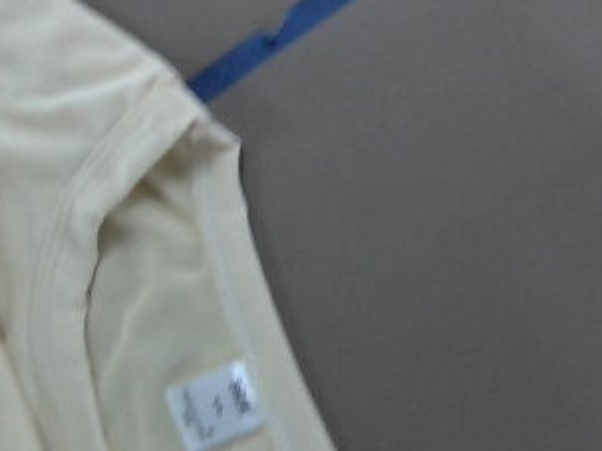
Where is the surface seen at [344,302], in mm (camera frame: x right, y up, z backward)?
(13, -23, -278)

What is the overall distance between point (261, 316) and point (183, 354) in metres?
0.028

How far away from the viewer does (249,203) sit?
0.934ft

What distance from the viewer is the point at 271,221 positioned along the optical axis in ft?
0.931

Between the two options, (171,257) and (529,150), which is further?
(171,257)

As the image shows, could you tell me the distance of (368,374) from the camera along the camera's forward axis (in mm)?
277

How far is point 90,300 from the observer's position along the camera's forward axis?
0.297 metres

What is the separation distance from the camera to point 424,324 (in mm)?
273

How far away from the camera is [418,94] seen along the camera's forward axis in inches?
10.80

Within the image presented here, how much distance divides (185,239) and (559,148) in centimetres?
11.5

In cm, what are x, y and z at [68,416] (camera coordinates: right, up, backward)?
(-7.4, -6.1, -29.8)

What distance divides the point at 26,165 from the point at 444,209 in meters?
0.133

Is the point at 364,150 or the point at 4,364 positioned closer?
the point at 364,150

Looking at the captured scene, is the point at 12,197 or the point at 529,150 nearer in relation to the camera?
the point at 529,150

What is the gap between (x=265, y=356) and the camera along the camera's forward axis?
0.280 m

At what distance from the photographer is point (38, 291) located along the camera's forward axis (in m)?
0.300

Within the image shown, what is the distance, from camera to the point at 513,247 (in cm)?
26.7

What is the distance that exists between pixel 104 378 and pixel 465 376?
4.42 inches

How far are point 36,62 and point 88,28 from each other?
0.068 feet

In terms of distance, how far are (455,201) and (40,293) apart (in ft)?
0.448

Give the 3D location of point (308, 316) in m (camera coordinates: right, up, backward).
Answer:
(0.002, -0.027, -0.281)
